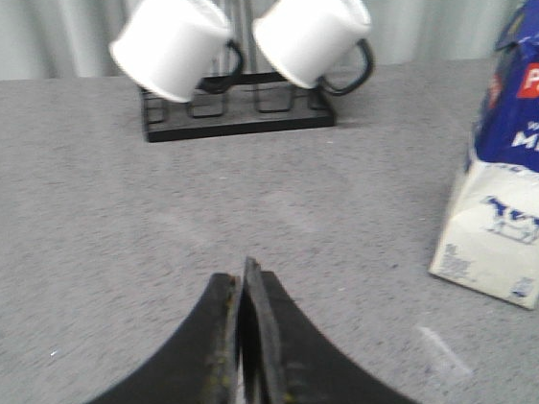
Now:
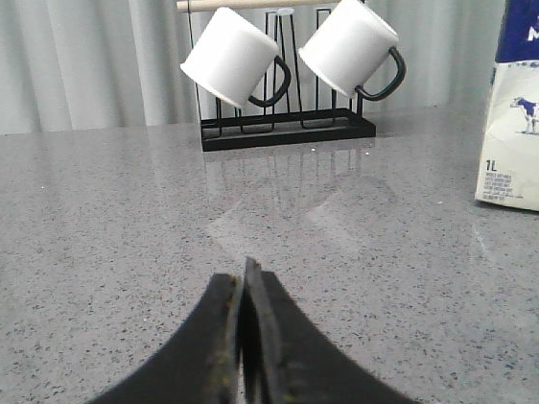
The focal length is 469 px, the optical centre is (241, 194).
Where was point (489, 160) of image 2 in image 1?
[450, 244]
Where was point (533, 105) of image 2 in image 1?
[505, 207]
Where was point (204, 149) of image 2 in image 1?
[149, 138]
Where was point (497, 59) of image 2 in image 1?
[475, 151]
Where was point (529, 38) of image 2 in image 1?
[515, 143]
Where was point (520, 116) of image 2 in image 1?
[489, 214]
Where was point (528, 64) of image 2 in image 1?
[509, 168]
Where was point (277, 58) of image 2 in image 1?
[230, 42]
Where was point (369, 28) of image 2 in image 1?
[338, 21]
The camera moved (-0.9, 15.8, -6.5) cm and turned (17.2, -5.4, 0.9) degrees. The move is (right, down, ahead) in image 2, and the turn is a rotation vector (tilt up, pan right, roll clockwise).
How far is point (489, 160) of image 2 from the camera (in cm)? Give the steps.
Match in image 1: (450, 244)
Lens distortion: small
Without the rotation = (450, 244) rotated by (-17.2, 5.4, -0.9) degrees = (528, 398)
Parallax in y = 398 − 160 = 238 px
Pixels from centre = 398 − 194 = 204 px
Depth = (focal length × move down − pixels from centre × move ahead) ÷ parallax = (469 × 15.8 − 204 × (-6.5)) ÷ 238 = (7410.2 − (-1326)) ÷ 238 = 8736.2 ÷ 238 = 36.7 cm
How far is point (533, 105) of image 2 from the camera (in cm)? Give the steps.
Match in image 1: (505, 207)
Lens distortion: small
Without the rotation = (505, 207) rotated by (-17.2, 5.4, -0.9) degrees = (586, 354)
Parallax in y = 354 − 105 = 249 px
Pixels from centre = 354 − 194 = 160 px
Depth = (focal length × move down − pixels from centre × move ahead) ÷ parallax = (469 × 15.8 − 160 × (-6.5)) ÷ 249 = (7410.2 − (-1040)) ÷ 249 = 8450.2 ÷ 249 = 33.9 cm
